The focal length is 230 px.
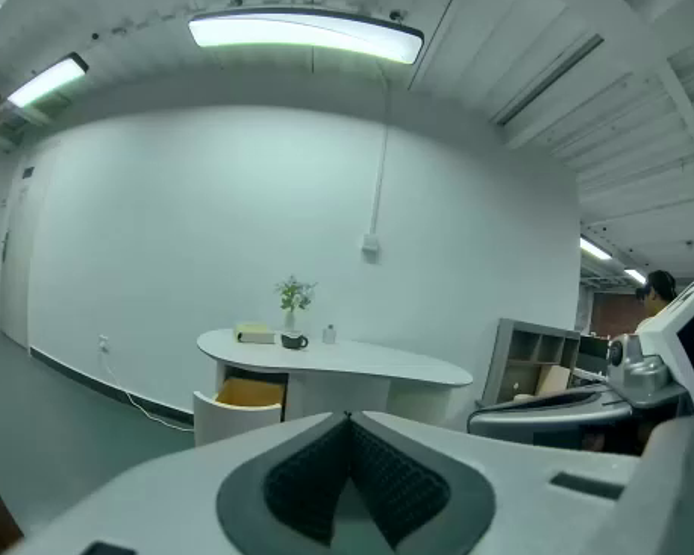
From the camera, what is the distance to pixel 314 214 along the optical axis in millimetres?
1333

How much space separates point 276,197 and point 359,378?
1104mm

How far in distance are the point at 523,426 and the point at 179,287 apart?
5.207ft

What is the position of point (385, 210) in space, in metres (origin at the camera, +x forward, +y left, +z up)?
(1.385, -0.236, 0.416)

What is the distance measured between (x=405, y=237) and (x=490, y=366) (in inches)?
43.24

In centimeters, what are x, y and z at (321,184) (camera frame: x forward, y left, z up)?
(134.9, 14.9, 56.7)

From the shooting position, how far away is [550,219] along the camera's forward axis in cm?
155.5

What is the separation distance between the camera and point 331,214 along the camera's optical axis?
4.410 ft

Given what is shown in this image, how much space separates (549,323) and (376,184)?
1.742 metres

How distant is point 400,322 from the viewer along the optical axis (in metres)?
1.352

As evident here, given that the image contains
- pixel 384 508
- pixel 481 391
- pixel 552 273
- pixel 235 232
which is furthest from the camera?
pixel 552 273

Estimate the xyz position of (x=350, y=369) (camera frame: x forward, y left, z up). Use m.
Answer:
(0.785, -0.015, -0.332)

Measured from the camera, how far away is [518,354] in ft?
4.422

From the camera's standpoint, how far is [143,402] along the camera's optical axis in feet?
3.682

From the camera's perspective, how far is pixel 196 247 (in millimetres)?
1240

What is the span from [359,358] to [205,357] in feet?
3.181

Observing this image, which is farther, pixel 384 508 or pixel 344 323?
pixel 344 323

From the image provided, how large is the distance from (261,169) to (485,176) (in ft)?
5.064

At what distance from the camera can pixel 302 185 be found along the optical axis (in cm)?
133.5

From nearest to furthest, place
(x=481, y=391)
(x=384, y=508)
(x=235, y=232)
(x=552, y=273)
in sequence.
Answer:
(x=384, y=508)
(x=235, y=232)
(x=481, y=391)
(x=552, y=273)

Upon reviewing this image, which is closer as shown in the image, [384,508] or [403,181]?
[384,508]

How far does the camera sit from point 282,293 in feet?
3.631
